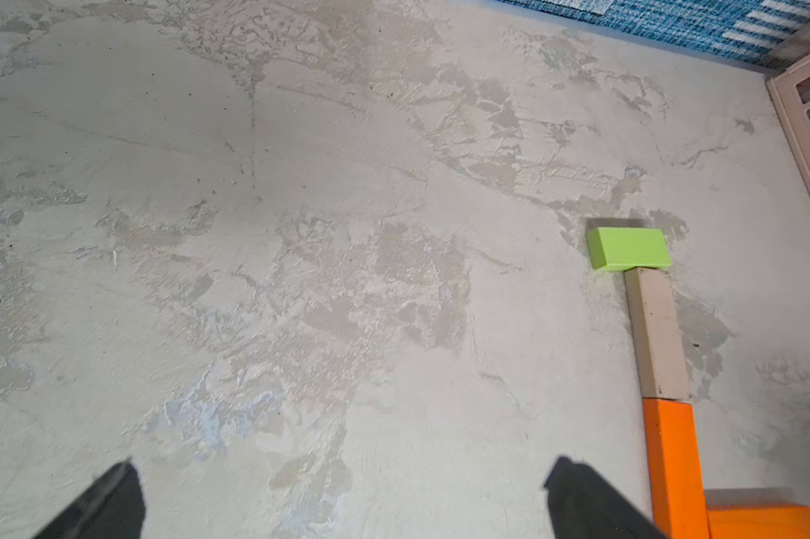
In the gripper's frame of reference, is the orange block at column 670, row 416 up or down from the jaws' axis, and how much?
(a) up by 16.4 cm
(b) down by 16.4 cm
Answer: (b) down by 16.4 cm
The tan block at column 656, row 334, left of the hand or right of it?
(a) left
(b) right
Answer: (b) right
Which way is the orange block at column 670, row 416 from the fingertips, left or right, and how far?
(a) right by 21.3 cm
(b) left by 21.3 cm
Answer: (a) right by 21.3 cm
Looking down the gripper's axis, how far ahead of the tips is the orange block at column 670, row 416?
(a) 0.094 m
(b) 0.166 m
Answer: (b) 0.166 m
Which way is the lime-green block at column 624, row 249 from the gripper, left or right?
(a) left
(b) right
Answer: (b) right
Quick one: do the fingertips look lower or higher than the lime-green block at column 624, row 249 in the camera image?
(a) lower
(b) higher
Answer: (a) lower
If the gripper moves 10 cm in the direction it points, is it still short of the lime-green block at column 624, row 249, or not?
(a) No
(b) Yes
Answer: (b) Yes
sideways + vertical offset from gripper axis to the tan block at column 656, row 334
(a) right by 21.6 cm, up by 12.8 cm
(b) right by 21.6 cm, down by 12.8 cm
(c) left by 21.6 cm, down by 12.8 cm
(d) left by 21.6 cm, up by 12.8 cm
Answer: (b) right by 21.6 cm, down by 12.8 cm
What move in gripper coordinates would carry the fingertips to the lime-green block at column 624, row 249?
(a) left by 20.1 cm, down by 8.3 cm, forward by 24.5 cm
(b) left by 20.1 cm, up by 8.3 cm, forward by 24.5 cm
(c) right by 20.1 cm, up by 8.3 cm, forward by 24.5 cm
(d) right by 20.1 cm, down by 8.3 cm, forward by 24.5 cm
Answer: (d) right by 20.1 cm, down by 8.3 cm, forward by 24.5 cm
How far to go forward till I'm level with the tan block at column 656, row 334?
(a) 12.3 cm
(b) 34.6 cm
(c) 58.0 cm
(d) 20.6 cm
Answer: (d) 20.6 cm
